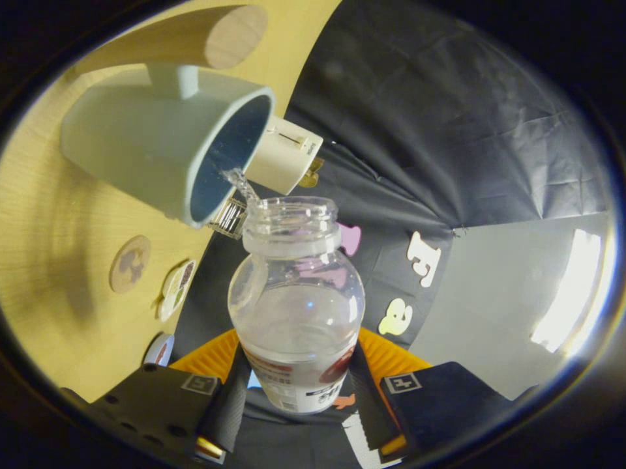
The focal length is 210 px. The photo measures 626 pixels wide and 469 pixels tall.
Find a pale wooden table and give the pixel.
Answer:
(45, 273)

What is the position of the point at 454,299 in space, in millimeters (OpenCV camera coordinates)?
(1014, 511, 1208)

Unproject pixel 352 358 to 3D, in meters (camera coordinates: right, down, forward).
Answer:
(0.023, 0.080, 0.100)

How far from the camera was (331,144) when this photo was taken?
987 millimetres

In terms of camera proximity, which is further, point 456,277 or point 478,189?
point 456,277

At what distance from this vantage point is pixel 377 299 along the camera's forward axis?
1.024m

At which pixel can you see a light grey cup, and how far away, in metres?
(156,156), 0.051 metres

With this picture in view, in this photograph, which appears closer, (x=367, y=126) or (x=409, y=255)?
(x=367, y=126)

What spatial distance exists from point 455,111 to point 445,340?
152.9 cm

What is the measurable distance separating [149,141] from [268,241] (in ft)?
0.205

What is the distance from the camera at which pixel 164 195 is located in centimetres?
6.1

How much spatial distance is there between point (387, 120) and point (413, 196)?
620 mm

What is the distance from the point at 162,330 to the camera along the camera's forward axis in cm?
39.0

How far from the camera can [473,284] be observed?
1162mm

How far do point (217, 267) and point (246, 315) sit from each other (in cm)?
74.2

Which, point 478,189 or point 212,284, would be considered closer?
point 212,284

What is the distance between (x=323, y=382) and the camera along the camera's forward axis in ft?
0.298

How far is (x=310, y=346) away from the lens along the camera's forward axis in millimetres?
79

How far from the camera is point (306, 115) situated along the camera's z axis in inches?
32.34

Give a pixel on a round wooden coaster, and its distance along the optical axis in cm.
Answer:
[130,264], 16.8 cm
